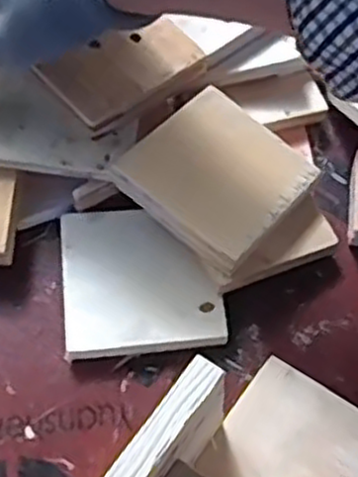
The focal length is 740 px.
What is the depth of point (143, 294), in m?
0.429
